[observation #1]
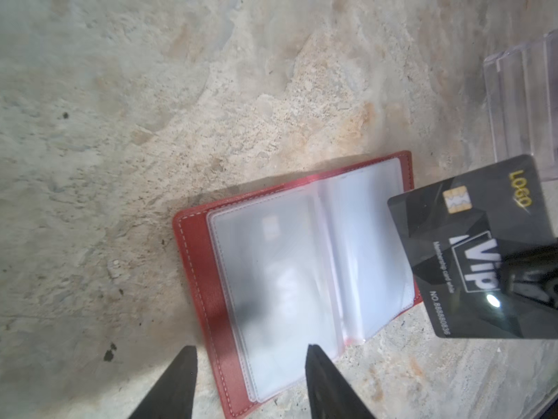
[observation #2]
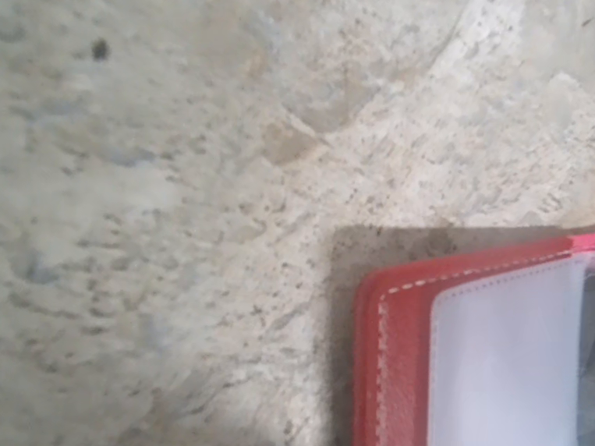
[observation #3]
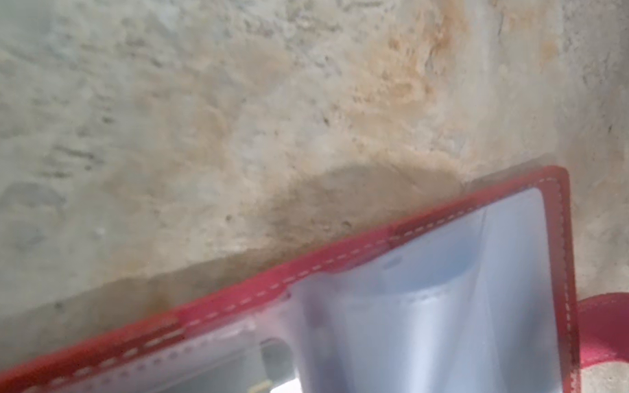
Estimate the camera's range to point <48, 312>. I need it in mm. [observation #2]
Along the camera's viewing axis, point <48, 312> is 67 mm out.
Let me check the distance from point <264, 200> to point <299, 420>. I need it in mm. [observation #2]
Going straight from point <264, 200> to point <299, 420> covers 34 mm.
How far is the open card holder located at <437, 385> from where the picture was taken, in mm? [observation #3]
The open card holder located at <437, 385> lies at roughly 89 mm from the camera.
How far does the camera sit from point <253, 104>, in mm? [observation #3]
Seen from the camera, point <253, 104> lies at a depth of 79 mm.
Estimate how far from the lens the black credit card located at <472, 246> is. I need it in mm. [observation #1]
The distance between the lens and the black credit card located at <472, 246> is 137 mm.
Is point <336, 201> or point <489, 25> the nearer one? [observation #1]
For point <336, 201> versus point <489, 25>, closer to the camera is point <336, 201>.
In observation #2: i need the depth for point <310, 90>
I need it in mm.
Point <310, 90> has a depth from the camera of 78 mm.
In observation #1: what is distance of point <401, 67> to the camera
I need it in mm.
Along the camera's viewing axis, point <401, 67> is 176 mm out.
